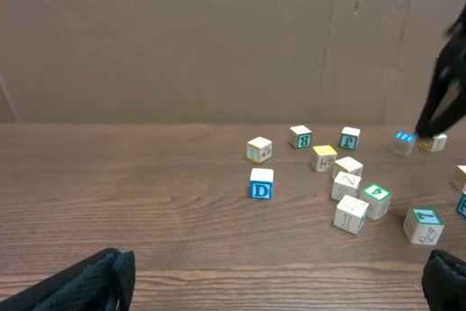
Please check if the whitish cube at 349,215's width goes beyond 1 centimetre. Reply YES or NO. YES
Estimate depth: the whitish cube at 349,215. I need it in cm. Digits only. 33.6
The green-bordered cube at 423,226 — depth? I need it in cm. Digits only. 32.1
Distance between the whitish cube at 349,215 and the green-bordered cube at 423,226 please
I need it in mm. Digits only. 80
